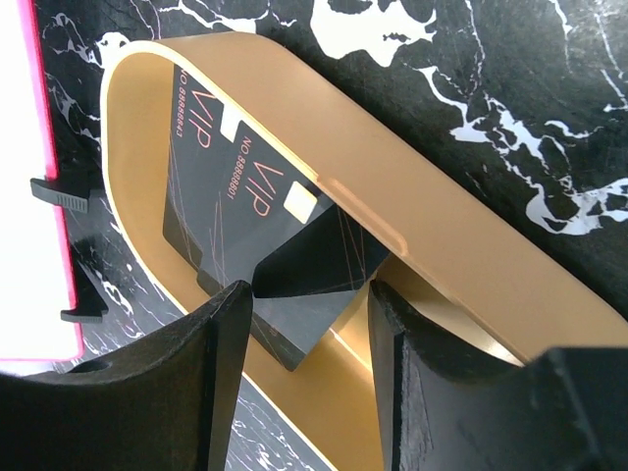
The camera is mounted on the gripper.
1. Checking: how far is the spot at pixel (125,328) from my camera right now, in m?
Estimated at 0.385 m.
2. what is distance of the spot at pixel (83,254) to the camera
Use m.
Roughly 0.364 m from the viewpoint.
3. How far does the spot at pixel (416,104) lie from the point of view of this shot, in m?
Looks like 0.119 m.
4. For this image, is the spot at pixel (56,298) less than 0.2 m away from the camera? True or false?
False.
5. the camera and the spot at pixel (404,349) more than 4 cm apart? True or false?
True.
